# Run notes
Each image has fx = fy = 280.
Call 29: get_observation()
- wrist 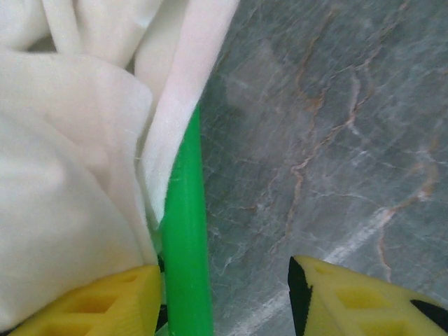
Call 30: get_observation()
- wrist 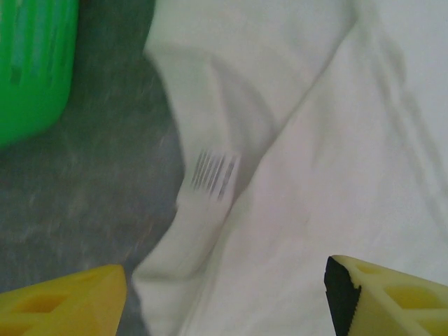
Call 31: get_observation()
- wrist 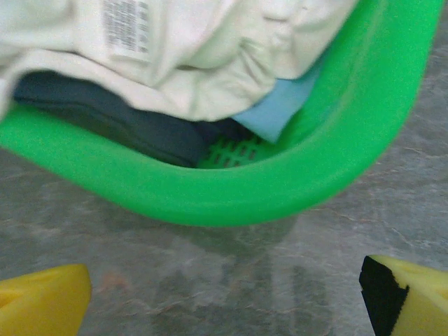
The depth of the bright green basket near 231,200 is 75 millimeters.
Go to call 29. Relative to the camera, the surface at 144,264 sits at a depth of 93 millimeters.
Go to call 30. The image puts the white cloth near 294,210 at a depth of 160 millimeters.
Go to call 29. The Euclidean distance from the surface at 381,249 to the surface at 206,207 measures 121 millimeters.
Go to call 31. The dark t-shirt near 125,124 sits 100 millimeters from the camera.
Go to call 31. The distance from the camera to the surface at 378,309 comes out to 84 millimeters.
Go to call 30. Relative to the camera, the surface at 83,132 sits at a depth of 169 millimeters.
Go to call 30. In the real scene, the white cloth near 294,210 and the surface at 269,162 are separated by 32 millimeters, point to point.
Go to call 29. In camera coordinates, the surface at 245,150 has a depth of 191 millimeters.
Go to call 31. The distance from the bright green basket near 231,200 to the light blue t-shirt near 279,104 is 110 millimeters.
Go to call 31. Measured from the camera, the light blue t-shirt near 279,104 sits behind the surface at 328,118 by 80 millimeters.
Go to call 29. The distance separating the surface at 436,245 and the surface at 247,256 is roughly 123 millimeters.
